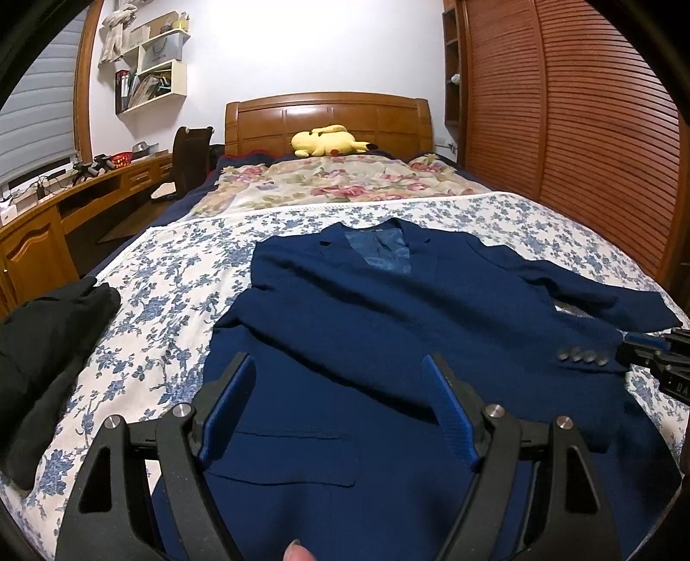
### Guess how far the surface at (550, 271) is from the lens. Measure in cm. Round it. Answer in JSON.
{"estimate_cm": 34}

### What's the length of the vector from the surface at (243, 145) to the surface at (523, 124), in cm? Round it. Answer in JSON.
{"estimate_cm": 161}

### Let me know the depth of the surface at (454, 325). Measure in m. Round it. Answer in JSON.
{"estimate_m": 0.29}

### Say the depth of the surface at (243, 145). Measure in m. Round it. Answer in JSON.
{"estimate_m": 1.47}

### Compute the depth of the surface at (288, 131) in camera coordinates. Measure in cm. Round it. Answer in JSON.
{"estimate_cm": 146}

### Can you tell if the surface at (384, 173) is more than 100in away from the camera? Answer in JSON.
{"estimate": false}

